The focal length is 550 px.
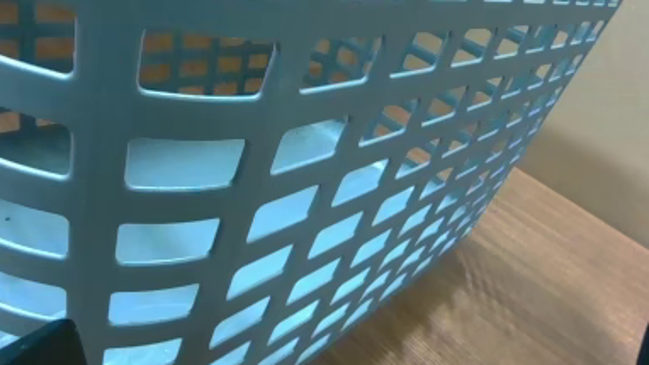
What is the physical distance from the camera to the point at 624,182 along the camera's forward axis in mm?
582

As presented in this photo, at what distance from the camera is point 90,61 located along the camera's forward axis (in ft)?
0.30

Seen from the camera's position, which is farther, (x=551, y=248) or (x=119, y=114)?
(x=551, y=248)

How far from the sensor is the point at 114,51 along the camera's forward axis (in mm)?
91

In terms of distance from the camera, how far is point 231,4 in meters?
0.10

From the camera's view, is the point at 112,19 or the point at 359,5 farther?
the point at 359,5

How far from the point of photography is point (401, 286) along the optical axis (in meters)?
0.35

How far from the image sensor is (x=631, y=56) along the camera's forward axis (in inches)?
21.55

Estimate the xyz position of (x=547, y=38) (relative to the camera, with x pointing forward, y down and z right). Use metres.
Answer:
(0.236, -0.065, 0.100)

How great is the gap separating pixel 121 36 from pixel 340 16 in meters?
0.05

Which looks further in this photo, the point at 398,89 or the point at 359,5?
the point at 398,89

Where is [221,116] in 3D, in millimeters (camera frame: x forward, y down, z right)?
(111, -13, -20)

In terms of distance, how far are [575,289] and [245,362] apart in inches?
14.22

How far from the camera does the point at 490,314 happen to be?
0.41m

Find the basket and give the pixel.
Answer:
[245,170]

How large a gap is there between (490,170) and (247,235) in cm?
20.8

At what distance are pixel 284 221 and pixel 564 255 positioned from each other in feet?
1.39

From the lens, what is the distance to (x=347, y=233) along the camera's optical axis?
0.682 ft
